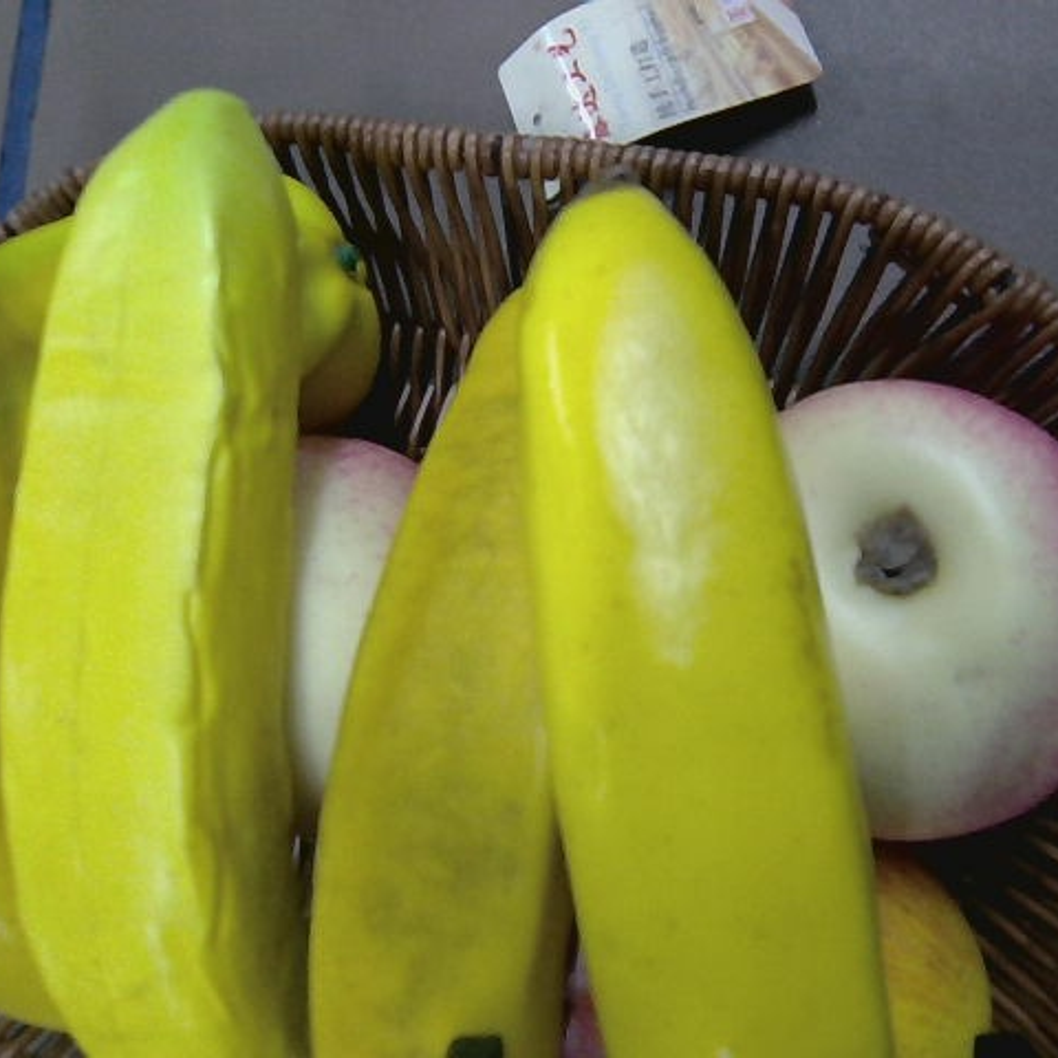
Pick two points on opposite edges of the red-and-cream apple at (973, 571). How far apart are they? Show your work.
True size ~ 7.1 cm
Edge pixels: (931, 384), (1027, 808)
Size in pixels = sqrt((1027 - 931)**2 + (808 - 384)**2) = 435 px
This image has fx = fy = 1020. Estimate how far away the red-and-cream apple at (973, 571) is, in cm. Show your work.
Depth = focal length * true size / size in pixels = 1020 * 7.1 / 435 = 16.6 cm
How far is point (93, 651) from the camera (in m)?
0.144
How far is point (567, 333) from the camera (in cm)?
12.7
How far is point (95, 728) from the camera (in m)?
0.143
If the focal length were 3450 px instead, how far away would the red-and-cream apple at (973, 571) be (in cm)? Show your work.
Depth = focal length * true size / size in pixels = 3450 * 7.1 / 435 = 56.3 cm
